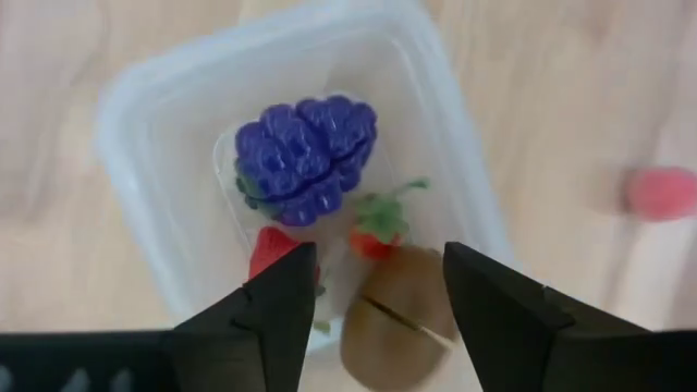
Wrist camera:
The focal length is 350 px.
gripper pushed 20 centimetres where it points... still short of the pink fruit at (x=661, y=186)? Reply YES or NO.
NO.
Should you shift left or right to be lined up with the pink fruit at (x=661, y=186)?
right
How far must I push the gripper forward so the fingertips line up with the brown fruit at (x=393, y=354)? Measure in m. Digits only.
0.012
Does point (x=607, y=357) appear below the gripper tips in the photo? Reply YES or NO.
YES.
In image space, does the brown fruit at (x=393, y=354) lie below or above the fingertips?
Below.
